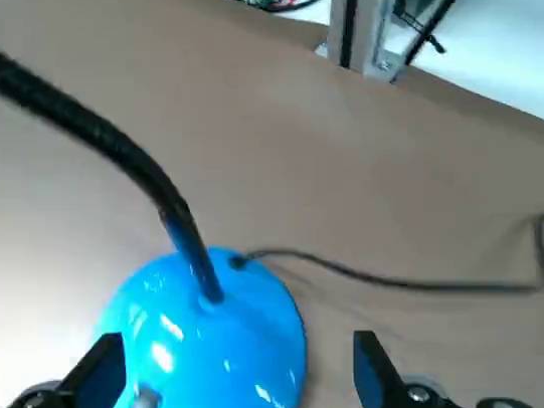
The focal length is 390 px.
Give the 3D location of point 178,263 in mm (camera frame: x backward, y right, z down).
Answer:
(-271, -65, 42)

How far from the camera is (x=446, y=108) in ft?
1.066

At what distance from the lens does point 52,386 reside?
10.7cm

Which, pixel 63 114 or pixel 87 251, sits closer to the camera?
pixel 63 114

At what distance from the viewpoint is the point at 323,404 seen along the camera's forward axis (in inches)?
9.21

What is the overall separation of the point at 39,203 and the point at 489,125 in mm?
372

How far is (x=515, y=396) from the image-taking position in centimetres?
22.8

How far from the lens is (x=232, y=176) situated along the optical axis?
0.312 meters

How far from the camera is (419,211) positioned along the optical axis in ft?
0.937

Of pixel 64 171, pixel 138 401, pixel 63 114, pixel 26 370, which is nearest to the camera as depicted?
pixel 63 114

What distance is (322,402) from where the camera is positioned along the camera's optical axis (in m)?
0.235

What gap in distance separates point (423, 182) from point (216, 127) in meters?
0.175

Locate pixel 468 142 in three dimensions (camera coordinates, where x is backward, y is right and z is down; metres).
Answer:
(-0.309, 0.155, -0.049)

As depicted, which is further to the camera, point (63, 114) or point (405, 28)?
point (405, 28)

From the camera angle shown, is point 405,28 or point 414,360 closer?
point 414,360

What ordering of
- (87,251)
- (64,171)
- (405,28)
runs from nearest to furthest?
(87,251), (64,171), (405,28)

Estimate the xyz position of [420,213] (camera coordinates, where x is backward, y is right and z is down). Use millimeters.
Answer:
(-285, 108, 7)

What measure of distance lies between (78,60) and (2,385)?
0.301m

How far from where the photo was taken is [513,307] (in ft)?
0.822

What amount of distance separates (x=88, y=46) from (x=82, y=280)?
25.7cm

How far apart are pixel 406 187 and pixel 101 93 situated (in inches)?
11.39

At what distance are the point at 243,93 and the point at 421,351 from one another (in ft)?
0.818

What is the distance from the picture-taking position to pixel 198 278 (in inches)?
7.85
